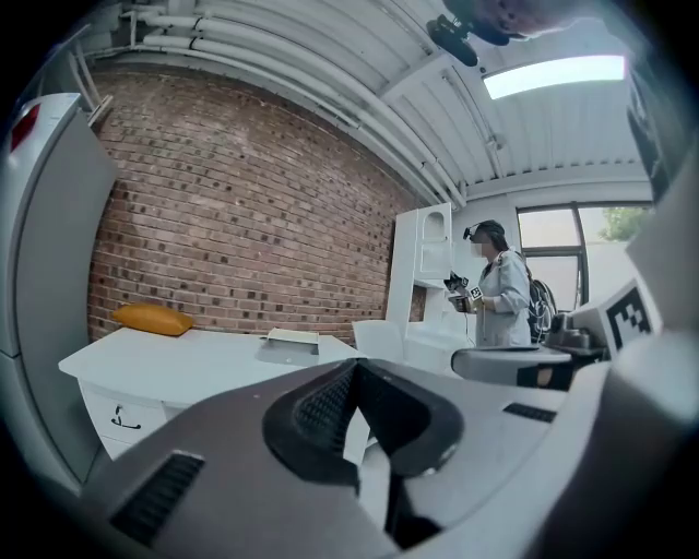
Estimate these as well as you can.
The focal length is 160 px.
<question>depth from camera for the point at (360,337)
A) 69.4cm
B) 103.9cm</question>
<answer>B)</answer>
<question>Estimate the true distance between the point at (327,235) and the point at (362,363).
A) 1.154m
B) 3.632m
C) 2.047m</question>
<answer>A)</answer>
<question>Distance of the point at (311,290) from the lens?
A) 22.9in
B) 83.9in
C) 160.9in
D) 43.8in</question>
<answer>D)</answer>
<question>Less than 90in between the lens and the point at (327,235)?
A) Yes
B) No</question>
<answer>A)</answer>
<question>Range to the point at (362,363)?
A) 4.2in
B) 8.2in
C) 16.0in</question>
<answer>A)</answer>
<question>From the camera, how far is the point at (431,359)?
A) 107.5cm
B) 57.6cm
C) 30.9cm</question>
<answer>A)</answer>
